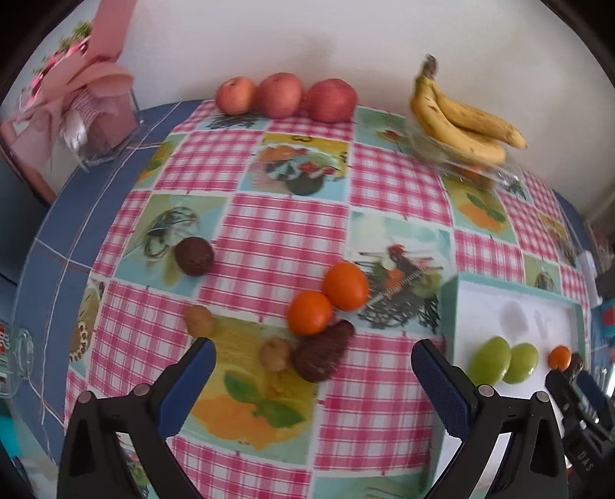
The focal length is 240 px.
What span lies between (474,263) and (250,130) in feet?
1.111

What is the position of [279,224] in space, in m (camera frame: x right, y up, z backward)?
(-0.031, 0.044, -0.226)

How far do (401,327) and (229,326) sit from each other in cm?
14.7

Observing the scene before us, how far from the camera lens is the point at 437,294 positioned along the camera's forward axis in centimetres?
20.6

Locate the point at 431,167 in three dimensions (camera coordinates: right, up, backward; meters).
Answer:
(0.169, 0.145, -0.280)

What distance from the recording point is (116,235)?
216 mm

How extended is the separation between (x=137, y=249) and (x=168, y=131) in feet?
0.797

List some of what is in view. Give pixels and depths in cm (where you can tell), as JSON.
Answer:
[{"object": "pink gift box", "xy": [85, 104]}, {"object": "dark wrinkled fruit", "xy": [323, 355], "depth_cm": 15.4}, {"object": "round dark fruit", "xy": [194, 255], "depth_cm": 18.1}]

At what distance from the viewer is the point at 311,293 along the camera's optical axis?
171 mm

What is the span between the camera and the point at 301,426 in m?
0.156

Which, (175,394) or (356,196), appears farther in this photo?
(356,196)

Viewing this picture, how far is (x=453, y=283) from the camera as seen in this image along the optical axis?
0.599 ft

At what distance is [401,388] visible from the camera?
0.170 meters

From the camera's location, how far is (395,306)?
0.199 m

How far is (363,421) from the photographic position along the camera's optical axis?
15.9 centimetres

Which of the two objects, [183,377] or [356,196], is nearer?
[183,377]

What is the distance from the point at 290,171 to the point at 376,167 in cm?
10.5

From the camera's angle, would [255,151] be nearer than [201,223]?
No
